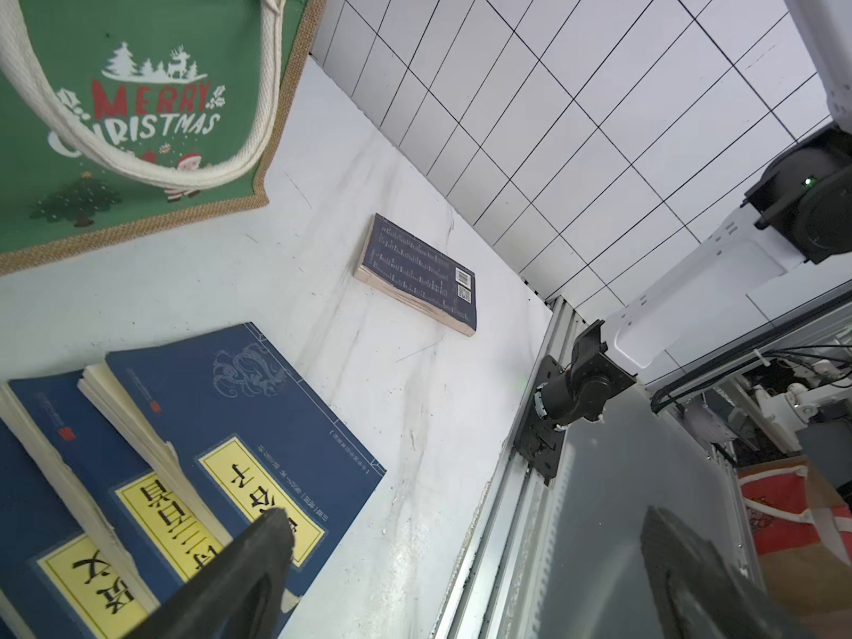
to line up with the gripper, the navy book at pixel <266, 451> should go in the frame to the right.
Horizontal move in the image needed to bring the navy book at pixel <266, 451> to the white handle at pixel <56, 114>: left.
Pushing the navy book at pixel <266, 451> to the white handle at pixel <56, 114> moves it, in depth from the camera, closer
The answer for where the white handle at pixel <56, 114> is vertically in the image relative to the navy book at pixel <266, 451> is up.
